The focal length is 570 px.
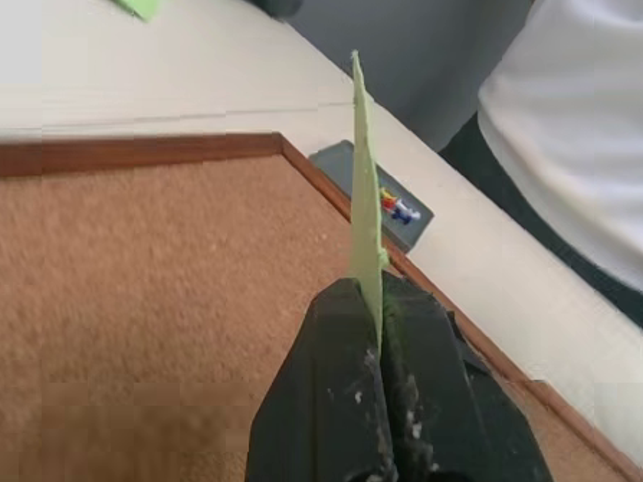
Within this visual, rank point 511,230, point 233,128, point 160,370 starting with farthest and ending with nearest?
point 511,230
point 233,128
point 160,370

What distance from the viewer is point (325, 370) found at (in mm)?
66

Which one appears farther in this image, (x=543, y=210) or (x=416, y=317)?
(x=543, y=210)

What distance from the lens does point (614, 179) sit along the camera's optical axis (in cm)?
60.7

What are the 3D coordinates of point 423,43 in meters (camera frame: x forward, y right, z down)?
(0.856, 0.153, -0.296)

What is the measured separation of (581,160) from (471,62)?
34.2 cm

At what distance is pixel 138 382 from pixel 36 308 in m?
0.034

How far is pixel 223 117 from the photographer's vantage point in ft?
1.197

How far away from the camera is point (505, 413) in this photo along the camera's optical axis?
0.066m

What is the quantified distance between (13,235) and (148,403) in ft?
0.217

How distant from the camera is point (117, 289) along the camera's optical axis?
0.177 m

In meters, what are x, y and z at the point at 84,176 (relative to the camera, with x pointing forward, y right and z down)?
(0.209, -0.088, -0.024)

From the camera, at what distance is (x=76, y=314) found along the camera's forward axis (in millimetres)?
160

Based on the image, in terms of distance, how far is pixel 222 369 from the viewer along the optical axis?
0.178 meters

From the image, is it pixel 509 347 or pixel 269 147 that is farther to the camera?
pixel 509 347

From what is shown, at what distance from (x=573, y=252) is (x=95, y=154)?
0.572 metres

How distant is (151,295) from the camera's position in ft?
0.604

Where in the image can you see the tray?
(381,194)
